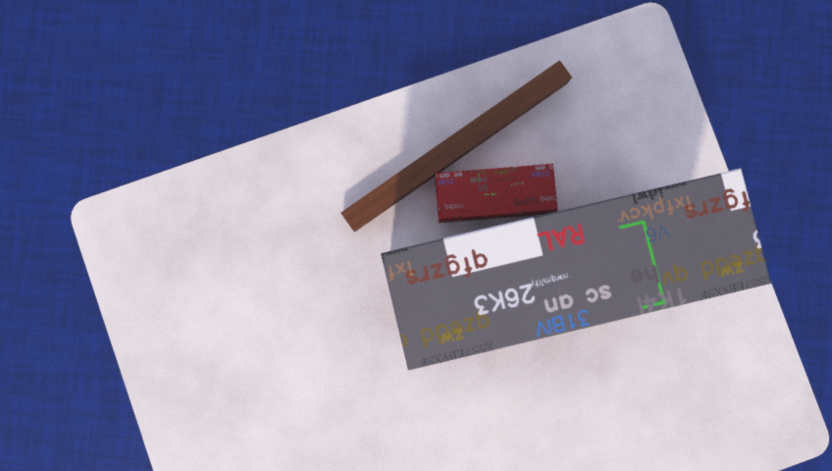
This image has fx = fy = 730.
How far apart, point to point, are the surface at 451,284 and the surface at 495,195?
116 mm
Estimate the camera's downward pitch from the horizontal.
87 deg
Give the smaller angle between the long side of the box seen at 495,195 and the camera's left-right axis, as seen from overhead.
5 deg
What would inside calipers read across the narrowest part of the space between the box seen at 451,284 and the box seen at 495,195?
5 mm
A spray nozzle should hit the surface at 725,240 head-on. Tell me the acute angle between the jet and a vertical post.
0 deg
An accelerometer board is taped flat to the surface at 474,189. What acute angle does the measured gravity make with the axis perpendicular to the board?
0 deg
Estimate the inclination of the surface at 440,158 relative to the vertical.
90 deg
